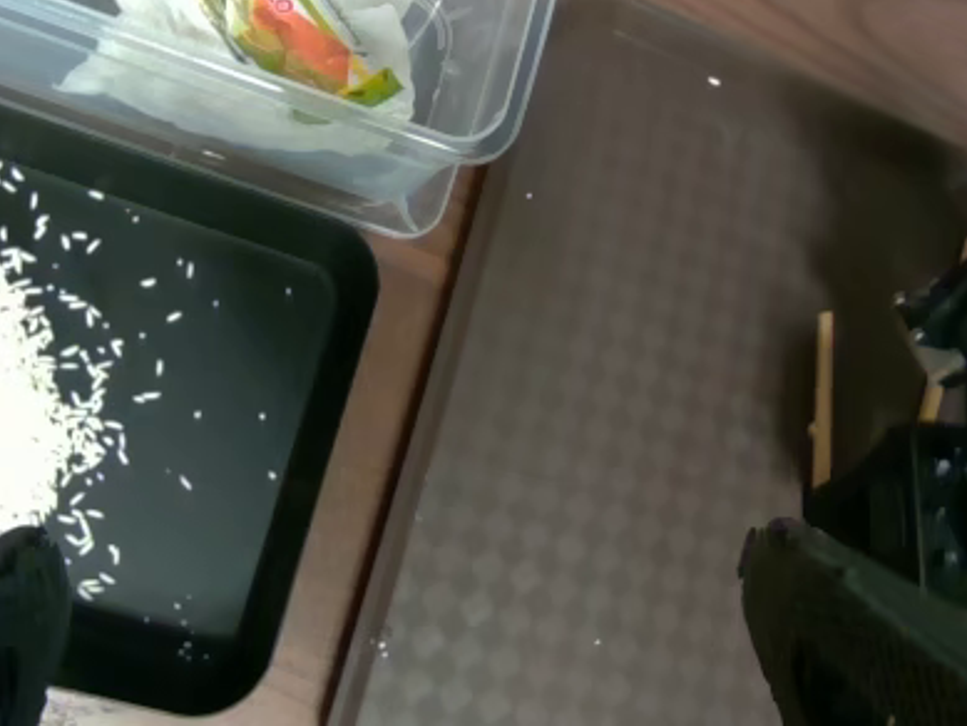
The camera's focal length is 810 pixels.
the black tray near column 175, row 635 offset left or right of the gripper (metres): left: 0.09
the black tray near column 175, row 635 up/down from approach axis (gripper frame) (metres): down: 0.19
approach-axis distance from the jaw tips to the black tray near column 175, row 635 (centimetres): 15
